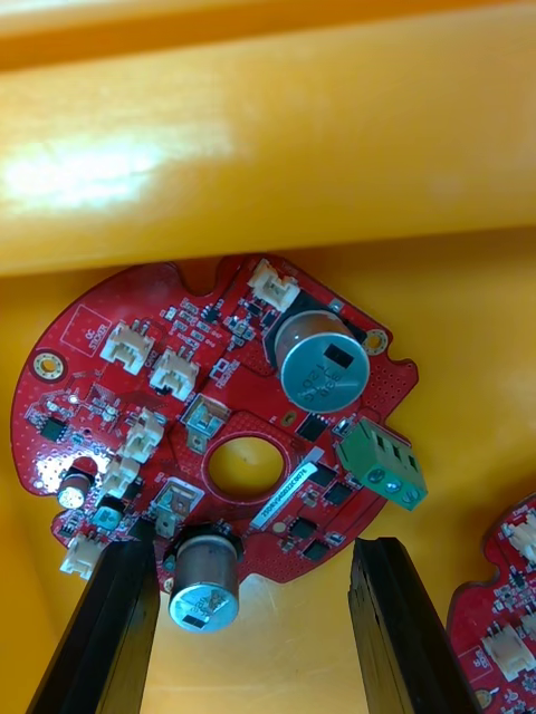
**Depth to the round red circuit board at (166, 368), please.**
The distance between the lens and the round red circuit board at (166, 368) is 8.6 centimetres.

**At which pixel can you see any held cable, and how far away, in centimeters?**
I can't see the held cable here.

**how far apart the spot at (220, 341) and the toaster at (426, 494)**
This photo doesn't show any toaster.

